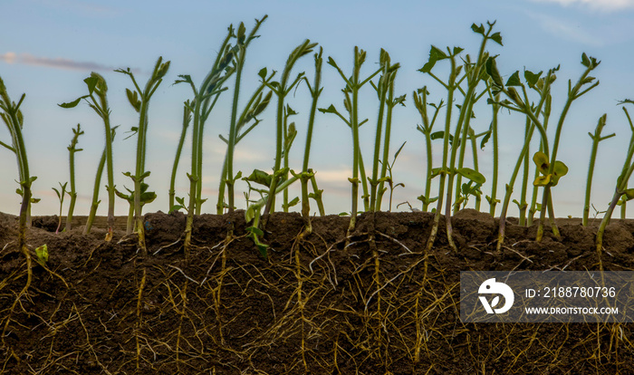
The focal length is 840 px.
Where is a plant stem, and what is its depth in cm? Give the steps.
Position in the image: (445, 151)
Edge pixels: (430, 249), (454, 57)
Span in the image = √((454 − 430)² + (249 − 57)²) = 193 px
True span ≈ 19.0 cm
Distance = focal length × true span / span in the image = 840 × 19.0 / 193 = 82.7 cm
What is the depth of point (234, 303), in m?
0.800
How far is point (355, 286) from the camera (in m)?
0.808
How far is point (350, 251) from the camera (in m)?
0.815
